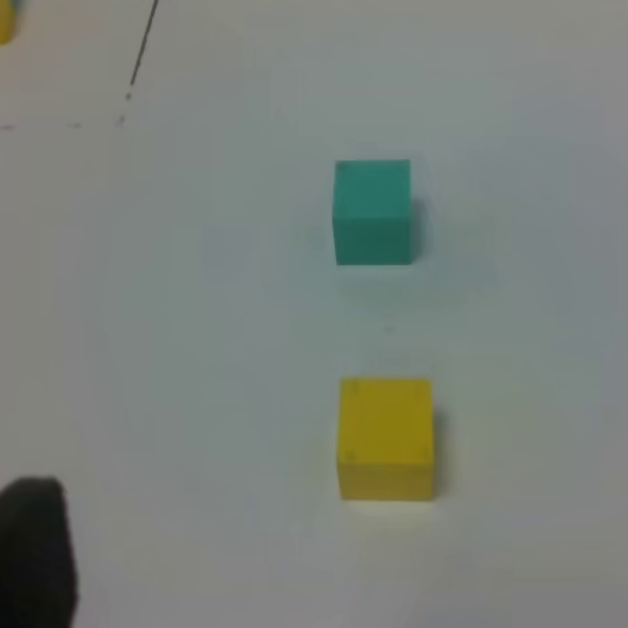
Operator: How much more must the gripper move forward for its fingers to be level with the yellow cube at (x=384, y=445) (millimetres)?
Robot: 189
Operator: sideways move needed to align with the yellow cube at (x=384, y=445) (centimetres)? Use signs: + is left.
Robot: -1.8
